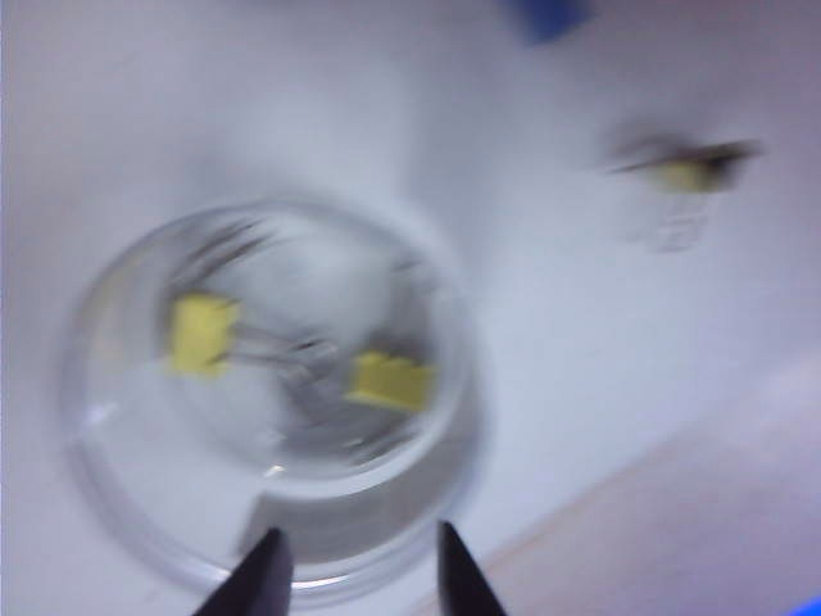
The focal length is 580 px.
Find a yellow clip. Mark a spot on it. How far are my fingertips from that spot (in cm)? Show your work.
Where the fingertips would meet: pixel (364, 543), depth ≈ 9.5 cm
Yellow clip: pixel (200, 336), depth ≈ 18.2 cm
Ahead = object depth - fingertip depth = 18.2 - 9.5 = 8.7 cm
Right of the fingertips ≈ -6.0 cm
Down from the fingertips ≈ -2.9 cm
Distance = √(ahead² + right² + down²) = √(8.7² + (-6.0)² + (-2.9)²) = 11.0 cm
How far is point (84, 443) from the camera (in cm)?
19.6
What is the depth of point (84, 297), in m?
0.186
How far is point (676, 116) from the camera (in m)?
0.188
